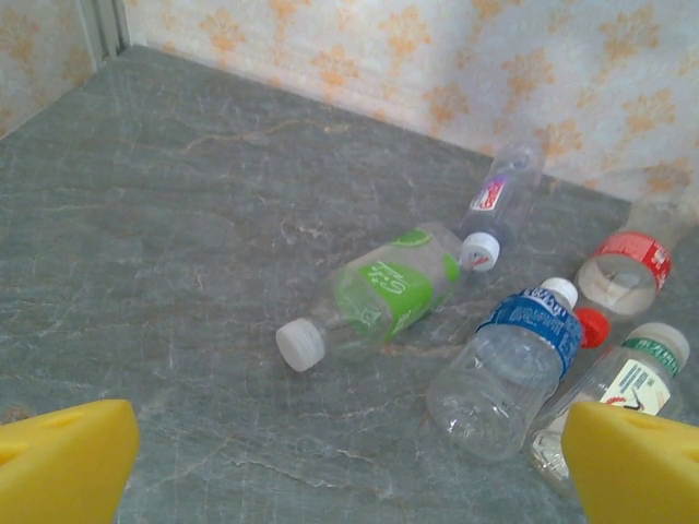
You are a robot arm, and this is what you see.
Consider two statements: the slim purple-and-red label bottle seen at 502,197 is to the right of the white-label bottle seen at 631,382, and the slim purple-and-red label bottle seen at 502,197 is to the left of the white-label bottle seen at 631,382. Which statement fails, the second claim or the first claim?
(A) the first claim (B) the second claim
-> A
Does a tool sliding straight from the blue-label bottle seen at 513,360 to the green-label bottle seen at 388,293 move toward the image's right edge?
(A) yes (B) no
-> B
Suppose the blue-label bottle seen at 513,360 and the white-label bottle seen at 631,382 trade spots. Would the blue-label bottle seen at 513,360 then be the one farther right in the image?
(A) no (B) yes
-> B
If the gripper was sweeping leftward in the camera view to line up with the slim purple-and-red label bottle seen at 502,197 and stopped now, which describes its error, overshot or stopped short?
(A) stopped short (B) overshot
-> B
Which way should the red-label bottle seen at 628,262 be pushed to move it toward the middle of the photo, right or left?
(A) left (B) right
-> A
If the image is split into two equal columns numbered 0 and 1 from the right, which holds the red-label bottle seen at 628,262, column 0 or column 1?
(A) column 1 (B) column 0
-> B
